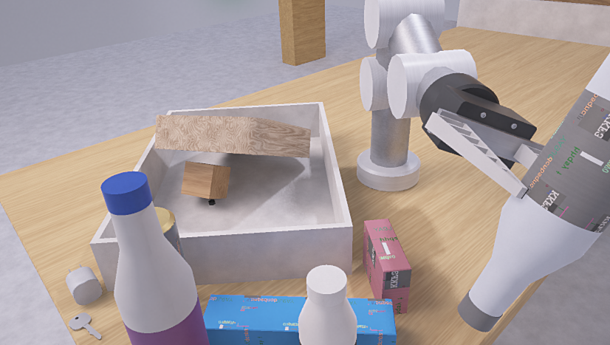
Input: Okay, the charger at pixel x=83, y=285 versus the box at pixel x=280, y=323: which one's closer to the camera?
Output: Closer: the box
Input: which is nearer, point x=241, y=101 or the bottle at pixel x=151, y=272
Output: The closer one is the bottle at pixel x=151, y=272.
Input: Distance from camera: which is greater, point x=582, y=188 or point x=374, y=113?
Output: My answer is point x=374, y=113.
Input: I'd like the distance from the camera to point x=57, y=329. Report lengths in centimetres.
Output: 130.5 cm from the camera.
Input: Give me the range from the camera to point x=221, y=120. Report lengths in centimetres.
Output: I'd say 58.0 cm.
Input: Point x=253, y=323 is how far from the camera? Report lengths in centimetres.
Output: The camera is 42.0 cm from point x=253, y=323.
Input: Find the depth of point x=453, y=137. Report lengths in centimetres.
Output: I'd say 34.9 cm.
